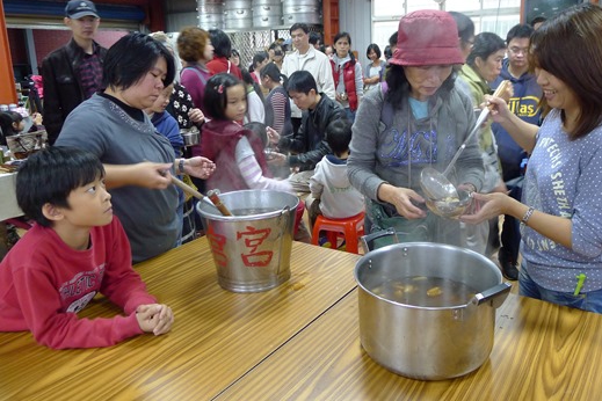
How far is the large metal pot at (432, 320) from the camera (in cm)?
89.6
